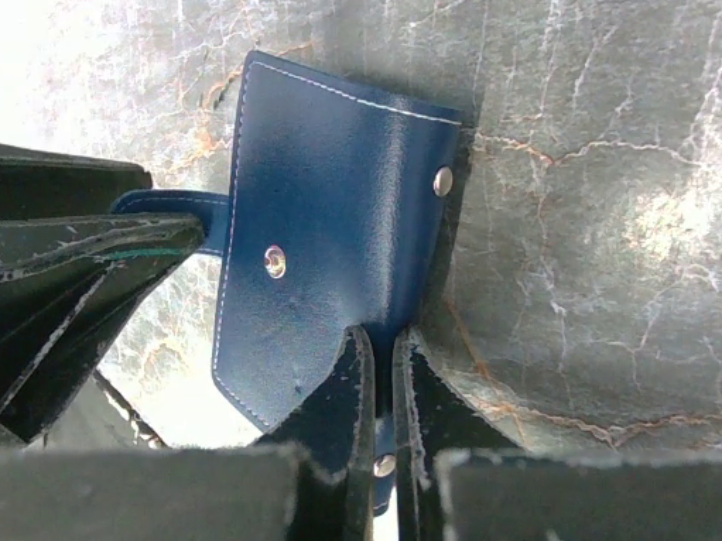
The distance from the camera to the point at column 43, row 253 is 14 centimetres.
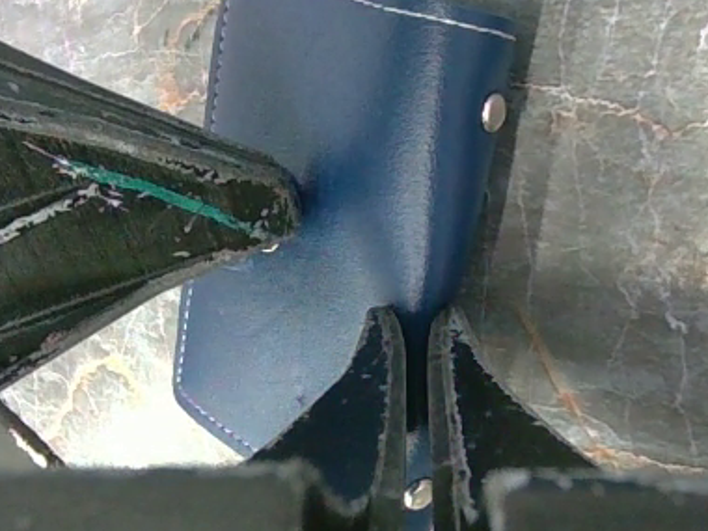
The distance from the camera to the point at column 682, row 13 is 12 centimetres.
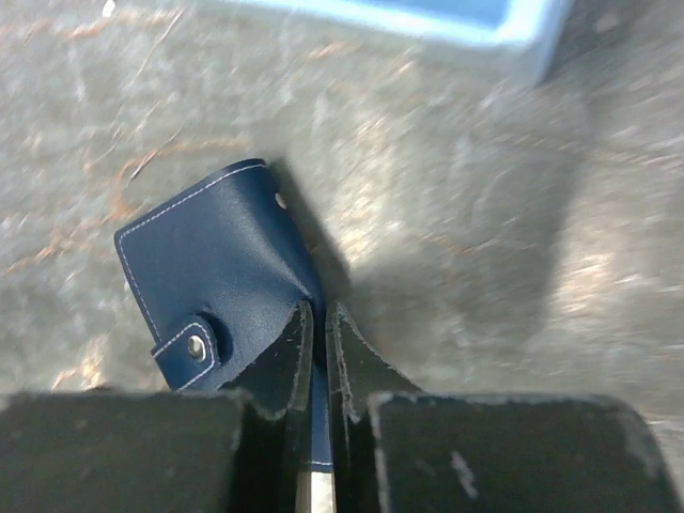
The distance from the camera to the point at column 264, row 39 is 15 centimetres.
